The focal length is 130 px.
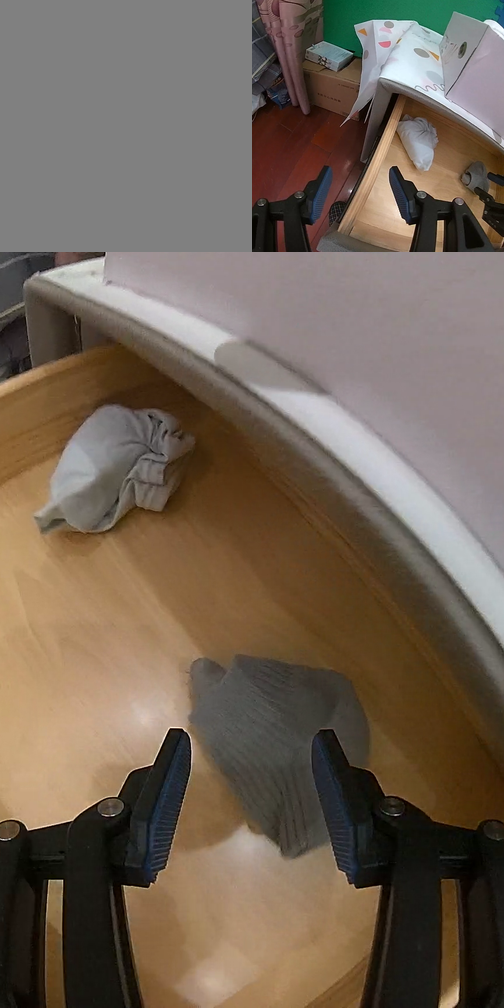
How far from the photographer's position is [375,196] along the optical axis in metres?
0.21

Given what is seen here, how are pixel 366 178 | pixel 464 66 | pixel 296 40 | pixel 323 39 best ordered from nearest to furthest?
pixel 464 66, pixel 366 178, pixel 296 40, pixel 323 39

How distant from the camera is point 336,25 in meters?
0.46

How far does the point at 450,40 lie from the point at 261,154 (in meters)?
0.83

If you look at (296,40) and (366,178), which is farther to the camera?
(296,40)

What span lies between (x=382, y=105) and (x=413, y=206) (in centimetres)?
16.0

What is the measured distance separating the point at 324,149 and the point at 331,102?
0.728 feet

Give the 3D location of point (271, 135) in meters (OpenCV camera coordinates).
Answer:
(-0.549, 0.044, 0.536)

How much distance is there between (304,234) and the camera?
40 millimetres

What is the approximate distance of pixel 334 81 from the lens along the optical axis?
48.2 centimetres

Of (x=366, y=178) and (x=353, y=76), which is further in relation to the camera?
(x=353, y=76)

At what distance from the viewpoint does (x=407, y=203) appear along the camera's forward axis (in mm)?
71

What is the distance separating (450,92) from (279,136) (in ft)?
2.33

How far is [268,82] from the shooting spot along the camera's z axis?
0.43m

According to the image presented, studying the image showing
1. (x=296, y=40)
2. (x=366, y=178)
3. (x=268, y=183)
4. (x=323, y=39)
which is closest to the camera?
(x=366, y=178)

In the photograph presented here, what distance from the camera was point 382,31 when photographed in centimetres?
34.1

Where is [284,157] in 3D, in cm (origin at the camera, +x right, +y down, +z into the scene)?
(-43.3, 14.4, 50.2)

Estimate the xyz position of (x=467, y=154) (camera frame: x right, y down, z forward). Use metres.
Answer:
(0.242, 0.071, 0.294)

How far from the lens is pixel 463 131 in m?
0.32

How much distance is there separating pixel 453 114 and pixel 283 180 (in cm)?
64.1

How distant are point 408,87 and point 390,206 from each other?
197 millimetres

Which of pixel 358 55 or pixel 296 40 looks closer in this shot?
pixel 296 40

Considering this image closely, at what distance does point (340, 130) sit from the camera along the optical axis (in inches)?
24.81
